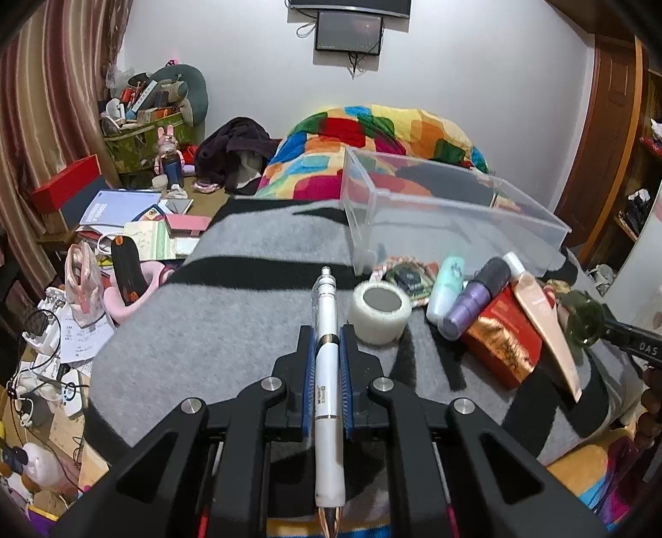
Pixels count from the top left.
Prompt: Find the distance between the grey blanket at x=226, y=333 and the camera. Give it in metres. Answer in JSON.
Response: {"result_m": 0.156}

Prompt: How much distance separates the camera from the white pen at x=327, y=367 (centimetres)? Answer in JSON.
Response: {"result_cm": 9.4}

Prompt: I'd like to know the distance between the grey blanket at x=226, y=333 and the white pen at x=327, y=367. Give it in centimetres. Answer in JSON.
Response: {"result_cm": 9.1}

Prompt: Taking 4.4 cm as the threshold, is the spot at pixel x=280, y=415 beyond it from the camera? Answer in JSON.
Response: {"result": true}

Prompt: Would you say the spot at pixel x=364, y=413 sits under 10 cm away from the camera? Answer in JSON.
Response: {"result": true}

